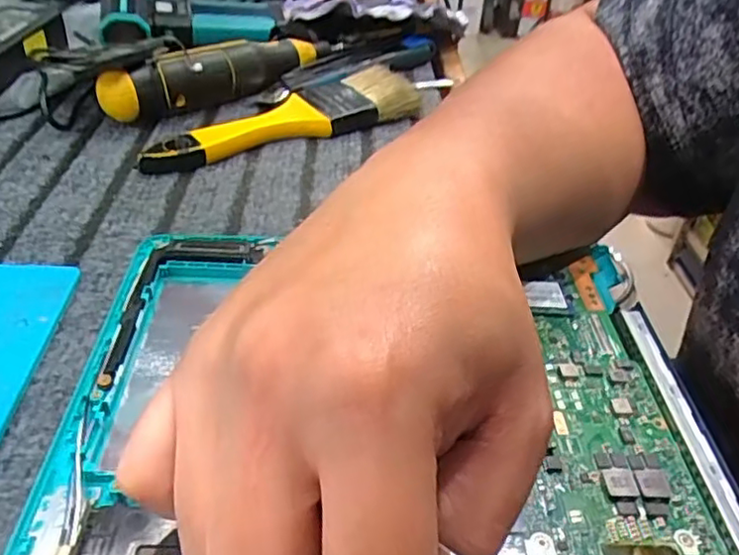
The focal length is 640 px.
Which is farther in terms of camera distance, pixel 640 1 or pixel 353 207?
pixel 640 1

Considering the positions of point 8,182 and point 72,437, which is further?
point 8,182

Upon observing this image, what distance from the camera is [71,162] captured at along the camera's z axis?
0.377 meters

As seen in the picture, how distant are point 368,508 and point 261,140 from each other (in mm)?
305

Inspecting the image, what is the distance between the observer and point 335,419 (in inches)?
5.32

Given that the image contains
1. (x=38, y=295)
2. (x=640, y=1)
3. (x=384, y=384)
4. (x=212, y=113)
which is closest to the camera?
(x=384, y=384)

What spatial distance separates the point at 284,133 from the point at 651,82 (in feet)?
0.698

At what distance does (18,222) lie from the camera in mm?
329

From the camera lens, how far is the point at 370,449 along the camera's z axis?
132 millimetres

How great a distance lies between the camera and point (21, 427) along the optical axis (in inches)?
9.06

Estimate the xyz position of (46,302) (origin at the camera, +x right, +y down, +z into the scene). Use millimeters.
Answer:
(-140, 11, 278)

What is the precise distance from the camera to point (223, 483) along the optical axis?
0.146 meters

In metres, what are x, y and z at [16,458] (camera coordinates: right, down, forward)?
(-0.121, 0.062, 0.220)

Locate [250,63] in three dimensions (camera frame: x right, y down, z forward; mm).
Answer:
(-84, -149, 450)

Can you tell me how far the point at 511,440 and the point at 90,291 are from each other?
208 millimetres

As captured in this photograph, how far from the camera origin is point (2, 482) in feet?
0.698

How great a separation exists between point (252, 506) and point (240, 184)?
0.834 feet

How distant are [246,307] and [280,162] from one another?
0.787ft

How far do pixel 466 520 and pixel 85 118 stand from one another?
1.225 ft

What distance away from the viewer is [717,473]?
0.726ft

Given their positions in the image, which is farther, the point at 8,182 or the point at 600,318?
the point at 8,182

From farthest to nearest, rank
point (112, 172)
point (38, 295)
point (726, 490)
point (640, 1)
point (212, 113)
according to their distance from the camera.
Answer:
point (212, 113), point (112, 172), point (640, 1), point (38, 295), point (726, 490)

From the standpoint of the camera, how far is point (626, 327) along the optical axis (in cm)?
28.0
